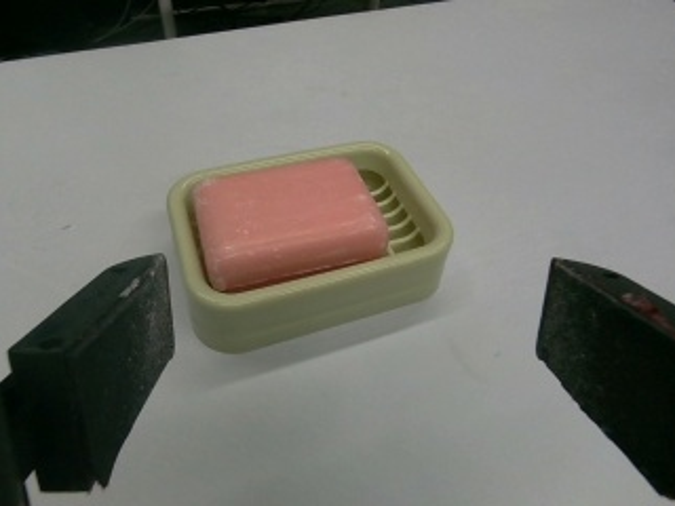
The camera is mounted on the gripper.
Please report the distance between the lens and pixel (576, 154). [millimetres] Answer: 313 mm
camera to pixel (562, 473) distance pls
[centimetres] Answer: 17.8 cm
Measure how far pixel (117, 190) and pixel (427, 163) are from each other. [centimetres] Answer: 18.7 cm
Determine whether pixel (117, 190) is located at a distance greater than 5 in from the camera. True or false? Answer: true
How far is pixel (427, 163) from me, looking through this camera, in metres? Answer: 0.292 m
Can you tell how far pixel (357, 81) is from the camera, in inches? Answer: 13.7 in
